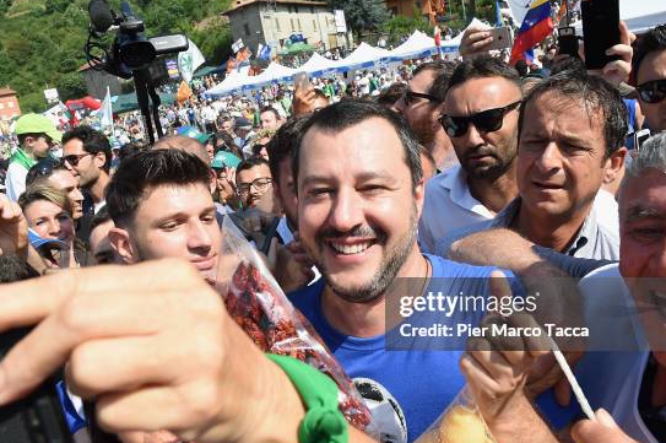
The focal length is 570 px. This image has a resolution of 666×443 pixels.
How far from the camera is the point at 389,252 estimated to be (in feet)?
5.99

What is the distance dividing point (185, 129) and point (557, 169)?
648cm

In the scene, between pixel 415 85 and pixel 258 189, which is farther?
pixel 258 189

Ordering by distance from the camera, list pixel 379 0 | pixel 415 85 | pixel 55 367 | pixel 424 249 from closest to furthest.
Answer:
1. pixel 55 367
2. pixel 424 249
3. pixel 415 85
4. pixel 379 0

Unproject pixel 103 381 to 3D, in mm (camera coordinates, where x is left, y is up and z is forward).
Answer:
(254, -176, 625)

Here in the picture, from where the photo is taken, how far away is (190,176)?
2.69 m

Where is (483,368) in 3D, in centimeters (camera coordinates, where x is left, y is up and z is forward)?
(-29, -29, 112)

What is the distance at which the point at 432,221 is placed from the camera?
3.20 meters

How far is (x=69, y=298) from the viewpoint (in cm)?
65

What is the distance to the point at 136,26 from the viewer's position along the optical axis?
4.32 meters

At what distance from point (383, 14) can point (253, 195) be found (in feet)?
246

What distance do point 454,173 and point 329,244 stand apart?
164 cm

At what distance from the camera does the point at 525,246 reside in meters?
1.82

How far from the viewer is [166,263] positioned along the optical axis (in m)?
0.72

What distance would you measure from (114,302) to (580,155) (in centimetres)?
215

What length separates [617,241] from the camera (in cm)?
234

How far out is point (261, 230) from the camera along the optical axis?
2.99 m

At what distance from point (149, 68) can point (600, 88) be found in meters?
3.51

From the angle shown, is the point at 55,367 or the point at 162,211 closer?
the point at 55,367

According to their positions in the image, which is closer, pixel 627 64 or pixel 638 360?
pixel 638 360

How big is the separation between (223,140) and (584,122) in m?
7.02

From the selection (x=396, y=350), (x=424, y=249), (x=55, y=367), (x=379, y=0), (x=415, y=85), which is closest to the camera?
(x=55, y=367)

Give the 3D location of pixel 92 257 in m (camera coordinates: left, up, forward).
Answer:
(1.53, -0.23, 3.60)
